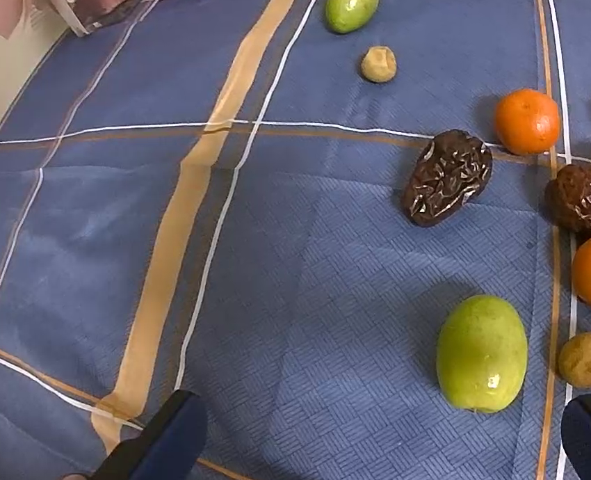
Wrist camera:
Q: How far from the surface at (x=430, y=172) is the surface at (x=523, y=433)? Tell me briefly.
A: Estimated: 13.2 cm.
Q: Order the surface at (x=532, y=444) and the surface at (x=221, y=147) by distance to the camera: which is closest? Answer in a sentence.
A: That's the surface at (x=532, y=444).
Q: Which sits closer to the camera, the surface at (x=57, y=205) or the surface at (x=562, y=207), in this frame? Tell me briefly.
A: Looks like the surface at (x=562, y=207).
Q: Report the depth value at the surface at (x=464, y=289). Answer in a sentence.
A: The surface at (x=464, y=289) sits about 19.1 cm away.
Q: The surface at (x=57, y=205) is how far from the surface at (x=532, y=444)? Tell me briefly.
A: Estimated: 37.2 cm.
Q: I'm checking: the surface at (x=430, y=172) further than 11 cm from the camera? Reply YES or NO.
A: YES
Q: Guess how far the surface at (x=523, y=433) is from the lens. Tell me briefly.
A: Close to 15.2 cm.
